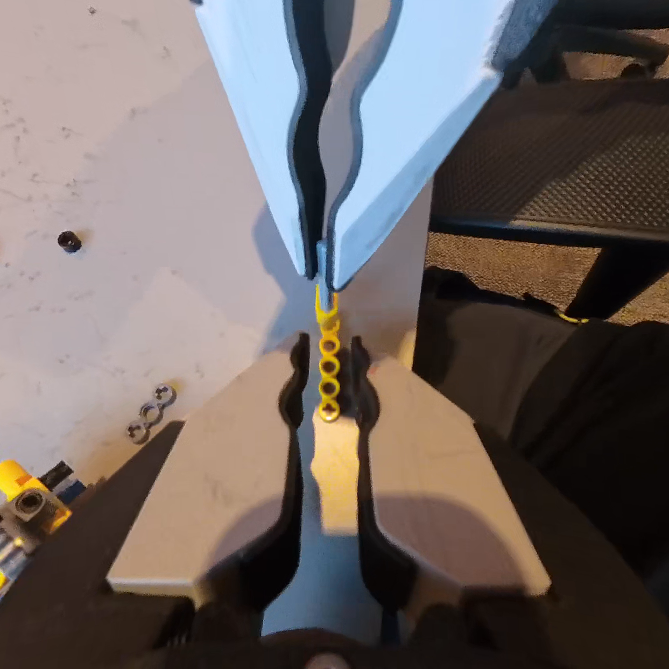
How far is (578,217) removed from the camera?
0.219 m

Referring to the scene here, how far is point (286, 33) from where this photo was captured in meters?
0.092

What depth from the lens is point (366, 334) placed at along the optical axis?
16.5 centimetres

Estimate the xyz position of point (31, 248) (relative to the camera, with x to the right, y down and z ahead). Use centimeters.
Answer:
(-12.3, -3.3, 18.0)

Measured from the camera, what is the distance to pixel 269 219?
0.184 metres

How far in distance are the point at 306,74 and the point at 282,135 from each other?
1.3cm

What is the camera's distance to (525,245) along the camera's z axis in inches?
36.57

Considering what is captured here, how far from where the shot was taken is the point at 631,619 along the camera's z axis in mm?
56

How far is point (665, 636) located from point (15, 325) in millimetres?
207

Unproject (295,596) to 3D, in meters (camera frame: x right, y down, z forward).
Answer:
(-0.013, 0.086, 0.133)

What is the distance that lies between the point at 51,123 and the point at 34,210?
0.145 ft

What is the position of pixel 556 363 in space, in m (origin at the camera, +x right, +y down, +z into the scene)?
(0.126, 0.018, 0.244)

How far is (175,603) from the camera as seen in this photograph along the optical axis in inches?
2.28

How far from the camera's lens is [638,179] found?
0.225 meters

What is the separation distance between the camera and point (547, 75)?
36.58 inches
